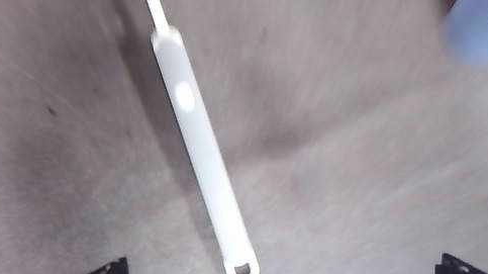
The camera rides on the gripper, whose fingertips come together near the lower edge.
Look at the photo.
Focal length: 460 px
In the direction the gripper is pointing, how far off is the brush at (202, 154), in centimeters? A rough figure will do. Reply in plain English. The brush at (202, 154) lies ahead of the gripper tips, along the gripper axis, by 16 centimeters.
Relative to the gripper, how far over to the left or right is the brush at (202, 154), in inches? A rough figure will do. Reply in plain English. Compared with the fingertips, the brush at (202, 154) sits off to the side by 2 inches left.
